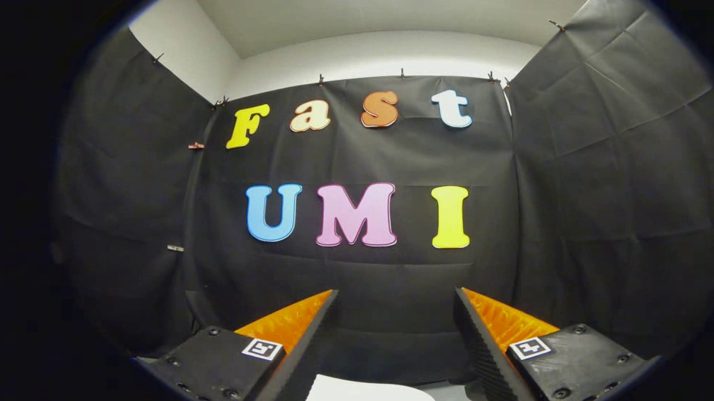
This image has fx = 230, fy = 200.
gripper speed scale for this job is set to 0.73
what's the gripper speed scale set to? the gripper speed scale is set to 0.73.
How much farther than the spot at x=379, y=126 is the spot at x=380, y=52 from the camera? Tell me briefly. Depth difference is 19.1 inches.
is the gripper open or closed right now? open
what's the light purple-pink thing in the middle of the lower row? a letter m
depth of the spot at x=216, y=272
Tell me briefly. The depth is 43.5 inches.
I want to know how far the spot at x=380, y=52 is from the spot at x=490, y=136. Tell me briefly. Around 53.2 inches.
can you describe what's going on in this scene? a wide-angle view shows a space lined with black cloth held up by clips, with white wall and ceiling above it. colorful cutout letters on the cloth make up two rows of text. two gripper fingers with orange parts and square black and white markers reach in from the bottom.
